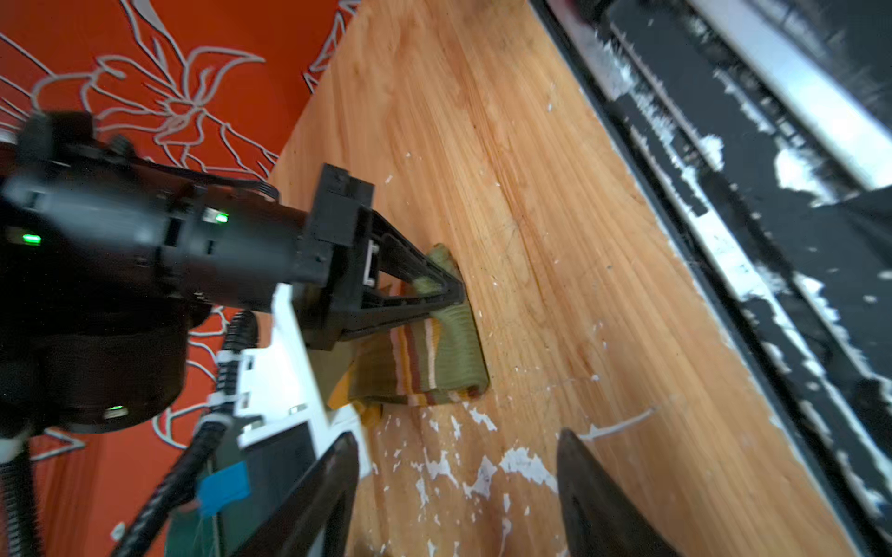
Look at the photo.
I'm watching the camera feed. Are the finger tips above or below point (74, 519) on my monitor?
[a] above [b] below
a
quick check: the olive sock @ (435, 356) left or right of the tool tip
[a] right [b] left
b
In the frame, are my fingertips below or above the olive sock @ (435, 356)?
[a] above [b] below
b
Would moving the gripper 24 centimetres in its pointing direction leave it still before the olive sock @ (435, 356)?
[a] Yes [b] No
b
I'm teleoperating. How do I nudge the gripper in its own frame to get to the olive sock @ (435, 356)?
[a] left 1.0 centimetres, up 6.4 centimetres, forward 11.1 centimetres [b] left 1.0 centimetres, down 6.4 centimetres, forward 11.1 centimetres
b
